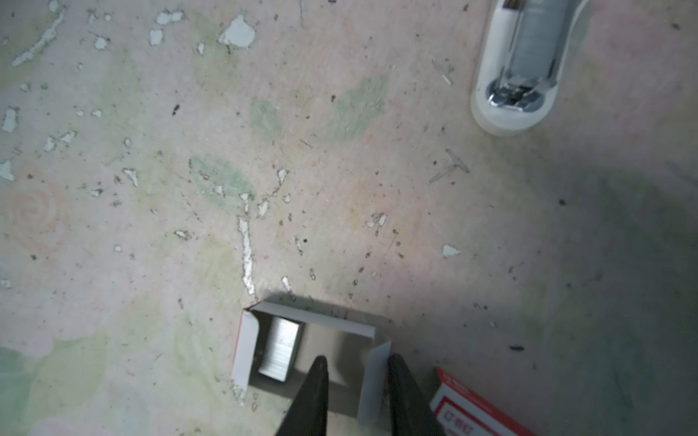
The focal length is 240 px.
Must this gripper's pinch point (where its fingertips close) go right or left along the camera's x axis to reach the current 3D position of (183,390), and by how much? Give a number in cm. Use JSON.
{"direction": "left", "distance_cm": 7.9}

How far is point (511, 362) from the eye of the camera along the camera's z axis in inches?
3.80

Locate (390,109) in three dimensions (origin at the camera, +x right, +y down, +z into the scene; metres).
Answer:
(0.015, -0.046, 0.102)

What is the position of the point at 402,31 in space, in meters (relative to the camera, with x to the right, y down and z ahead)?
(0.020, -0.076, 0.101)

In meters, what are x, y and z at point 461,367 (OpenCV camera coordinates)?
(0.043, 0.052, 0.099)

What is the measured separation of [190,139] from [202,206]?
0.030 metres

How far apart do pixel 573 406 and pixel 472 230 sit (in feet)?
0.239

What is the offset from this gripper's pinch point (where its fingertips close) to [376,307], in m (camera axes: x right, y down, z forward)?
(0.010, -0.019, 0.009)

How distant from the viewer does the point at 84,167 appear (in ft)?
0.397

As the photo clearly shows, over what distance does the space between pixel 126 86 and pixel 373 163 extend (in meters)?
0.124

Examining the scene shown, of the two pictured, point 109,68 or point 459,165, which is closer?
point 459,165

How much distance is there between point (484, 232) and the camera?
0.098 m

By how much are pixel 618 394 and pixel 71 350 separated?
0.797 ft

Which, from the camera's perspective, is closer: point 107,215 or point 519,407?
point 519,407

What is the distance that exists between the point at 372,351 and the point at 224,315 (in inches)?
2.73

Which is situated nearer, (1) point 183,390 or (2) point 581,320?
(2) point 581,320

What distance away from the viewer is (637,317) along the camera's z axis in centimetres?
9.1

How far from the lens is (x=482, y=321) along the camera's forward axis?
98mm

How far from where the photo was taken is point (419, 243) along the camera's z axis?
101mm

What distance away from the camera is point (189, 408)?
0.377 feet

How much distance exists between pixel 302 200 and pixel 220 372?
8.3 centimetres

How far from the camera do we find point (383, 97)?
102 millimetres

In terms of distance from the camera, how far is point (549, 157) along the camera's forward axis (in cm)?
9.5

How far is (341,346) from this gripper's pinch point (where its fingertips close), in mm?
9

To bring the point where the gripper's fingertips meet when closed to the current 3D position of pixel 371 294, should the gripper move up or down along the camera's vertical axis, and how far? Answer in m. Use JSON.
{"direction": "up", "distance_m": 0.024}
